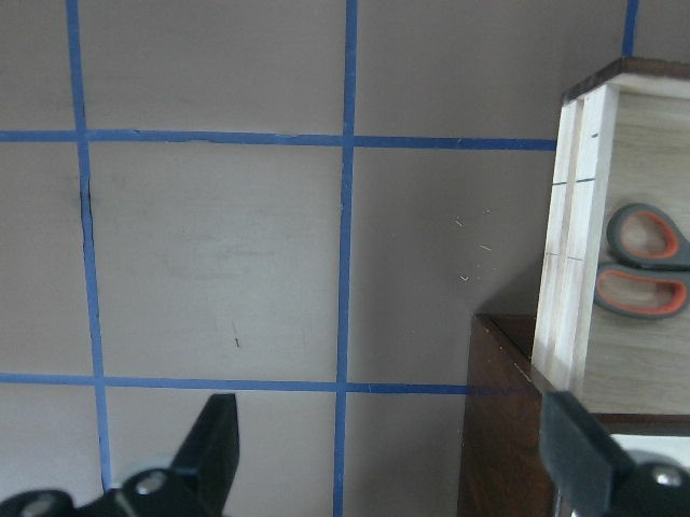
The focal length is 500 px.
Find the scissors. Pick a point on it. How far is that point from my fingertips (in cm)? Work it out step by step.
Where the fingertips would meet: pixel (386, 438), depth ~ 16.0 cm
Scissors: pixel (648, 285), depth ~ 37.2 cm
Forward = object depth - fingertip depth = 37.2 - 16.0 = 21.2 cm
Right of the fingertips ~ 21.1 cm
Down from the fingertips ~ -3.7 cm
Distance = sqrt(forward**2 + right**2 + down**2) = sqrt(21.2**2 + 21.1**2 + (-3.7)**2) = 30.1 cm
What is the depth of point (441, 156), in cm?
45.6
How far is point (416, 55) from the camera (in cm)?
44.7
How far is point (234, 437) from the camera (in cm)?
14.7
